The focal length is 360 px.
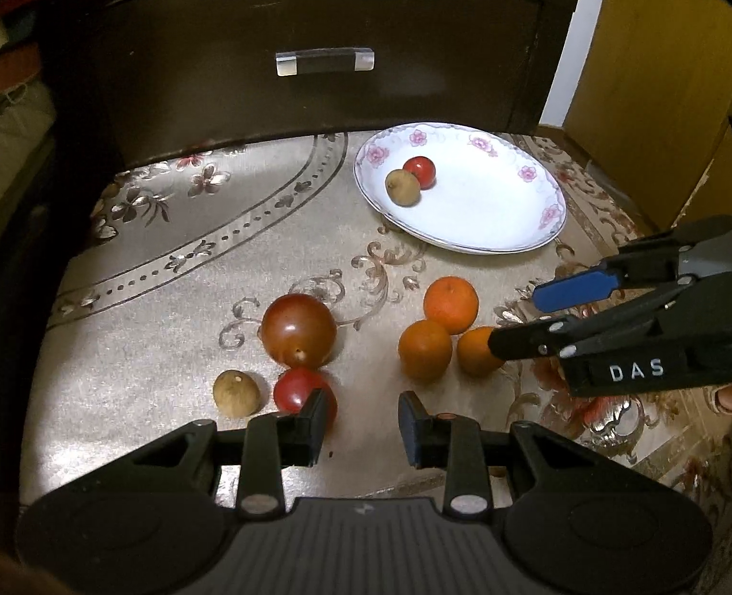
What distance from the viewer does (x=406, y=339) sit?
19.1cm

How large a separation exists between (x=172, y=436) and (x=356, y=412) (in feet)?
0.400

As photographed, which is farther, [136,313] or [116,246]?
[116,246]

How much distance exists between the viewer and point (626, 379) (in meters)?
0.093

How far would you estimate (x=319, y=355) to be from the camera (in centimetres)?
18.7

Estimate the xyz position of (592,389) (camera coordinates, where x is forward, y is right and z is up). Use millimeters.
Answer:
(105, 81, -32)

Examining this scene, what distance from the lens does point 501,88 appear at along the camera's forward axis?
1.101 ft

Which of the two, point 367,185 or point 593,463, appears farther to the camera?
point 367,185

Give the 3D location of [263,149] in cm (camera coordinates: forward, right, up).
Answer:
(32.9, -10.3, 15.1)

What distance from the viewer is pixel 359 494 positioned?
0.161 metres

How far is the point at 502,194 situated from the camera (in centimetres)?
30.3

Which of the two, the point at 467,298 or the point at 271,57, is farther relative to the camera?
the point at 271,57

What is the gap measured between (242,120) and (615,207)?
1.364ft

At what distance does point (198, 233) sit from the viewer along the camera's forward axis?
26.4cm

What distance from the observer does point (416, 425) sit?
0.106 m

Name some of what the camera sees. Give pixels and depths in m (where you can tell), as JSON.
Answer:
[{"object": "clear handle", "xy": [325, 61]}, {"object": "big dark tomato", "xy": [299, 330], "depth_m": 0.180}, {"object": "yellow wooden panel", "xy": [656, 79]}, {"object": "tan longan", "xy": [401, 187], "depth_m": 0.267}, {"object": "small red tomato", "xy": [419, 170], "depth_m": 0.283}, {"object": "white floral plate", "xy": [480, 222], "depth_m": 0.279}]

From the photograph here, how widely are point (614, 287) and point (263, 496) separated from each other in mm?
186

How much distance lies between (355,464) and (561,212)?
0.795 ft
